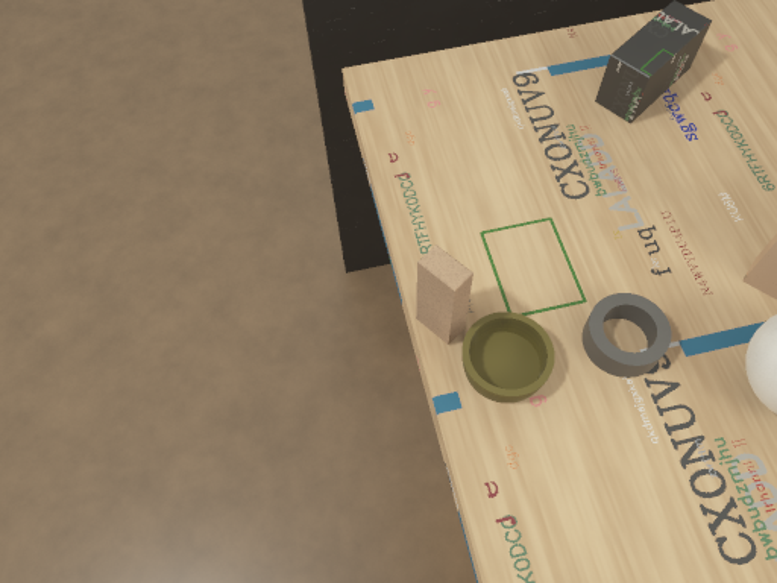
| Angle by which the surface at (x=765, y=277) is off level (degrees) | 90 |
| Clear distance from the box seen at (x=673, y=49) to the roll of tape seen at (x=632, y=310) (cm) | 16 |
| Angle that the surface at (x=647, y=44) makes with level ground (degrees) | 0 |
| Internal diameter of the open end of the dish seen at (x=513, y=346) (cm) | 5 |
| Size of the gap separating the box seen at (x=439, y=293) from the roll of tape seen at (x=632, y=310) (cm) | 7 |
